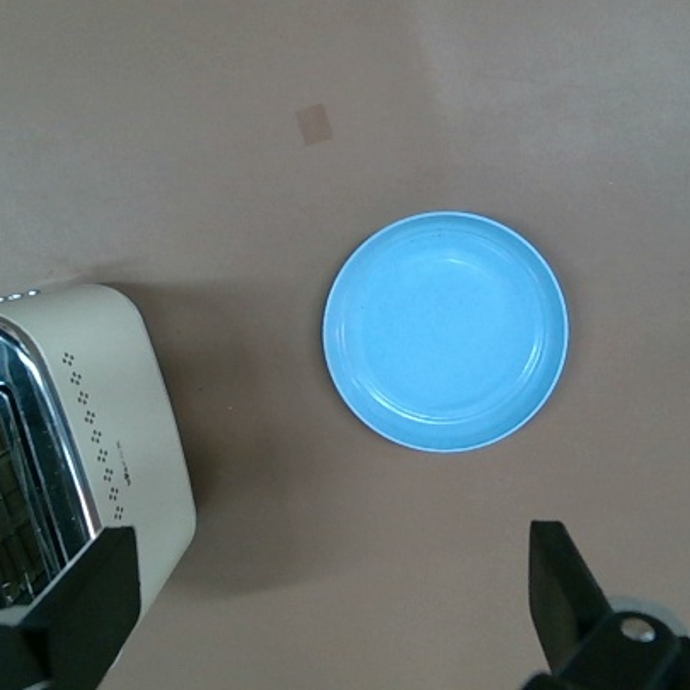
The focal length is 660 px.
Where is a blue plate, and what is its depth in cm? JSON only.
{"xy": [445, 331], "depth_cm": 55.0}
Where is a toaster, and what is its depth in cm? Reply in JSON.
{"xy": [31, 392], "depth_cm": 38.2}
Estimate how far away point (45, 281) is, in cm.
55.7
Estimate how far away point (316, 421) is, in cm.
56.8
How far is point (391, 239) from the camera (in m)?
0.53
